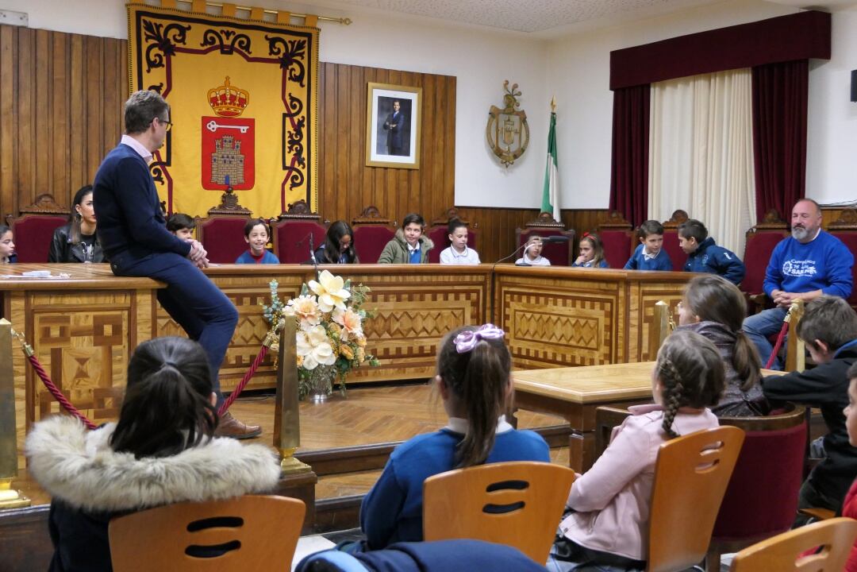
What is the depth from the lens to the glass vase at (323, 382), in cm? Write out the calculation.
Edges: (324, 366), (320, 403)
True span across the view ≈ 21.4 cm
Apparent span = √((324 − 320)² + (403 − 366)²) = 37 px
Focal length ≈ 900 px
Depth = focal length × true span ÷ apparent span = 900 × 21.4 ÷ 37 = 520.5 cm
